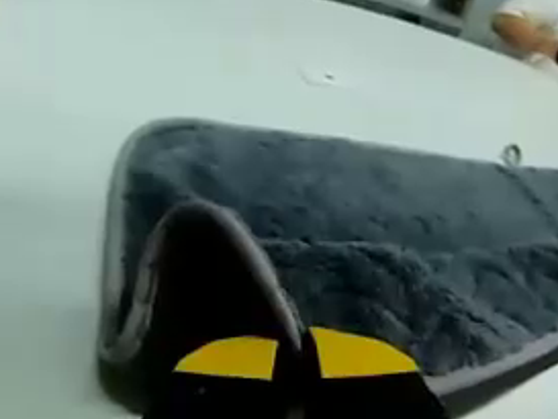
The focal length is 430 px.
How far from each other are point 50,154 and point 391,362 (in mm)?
209

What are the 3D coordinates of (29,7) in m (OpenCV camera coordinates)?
(-0.299, -0.225, 0.408)

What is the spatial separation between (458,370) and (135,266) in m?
0.138

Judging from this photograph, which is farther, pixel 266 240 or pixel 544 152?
pixel 544 152

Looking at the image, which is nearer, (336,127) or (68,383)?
(68,383)

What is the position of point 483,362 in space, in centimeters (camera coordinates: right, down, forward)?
(8.7, 7.0, 16.6)

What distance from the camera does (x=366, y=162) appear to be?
296mm

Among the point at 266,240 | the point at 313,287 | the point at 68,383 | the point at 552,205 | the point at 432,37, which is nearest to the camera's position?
the point at 68,383

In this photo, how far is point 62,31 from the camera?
1.209ft

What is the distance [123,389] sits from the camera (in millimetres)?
133

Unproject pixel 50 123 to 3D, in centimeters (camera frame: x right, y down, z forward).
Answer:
(-14.4, -4.9, 24.2)

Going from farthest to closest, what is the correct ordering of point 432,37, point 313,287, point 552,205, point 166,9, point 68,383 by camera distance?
1. point 432,37
2. point 166,9
3. point 552,205
4. point 313,287
5. point 68,383

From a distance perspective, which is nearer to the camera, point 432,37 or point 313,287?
point 313,287

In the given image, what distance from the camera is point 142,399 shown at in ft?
0.436

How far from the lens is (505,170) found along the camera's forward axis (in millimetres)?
363

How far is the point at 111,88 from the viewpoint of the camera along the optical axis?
0.986 ft

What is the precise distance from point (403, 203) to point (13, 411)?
0.235 metres

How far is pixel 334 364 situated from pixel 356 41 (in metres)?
0.643

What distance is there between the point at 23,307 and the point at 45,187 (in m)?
0.076

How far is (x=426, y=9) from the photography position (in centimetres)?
228.5

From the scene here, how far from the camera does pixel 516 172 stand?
366 millimetres

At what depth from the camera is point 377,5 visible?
2.604m

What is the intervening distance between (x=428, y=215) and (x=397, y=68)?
383 millimetres
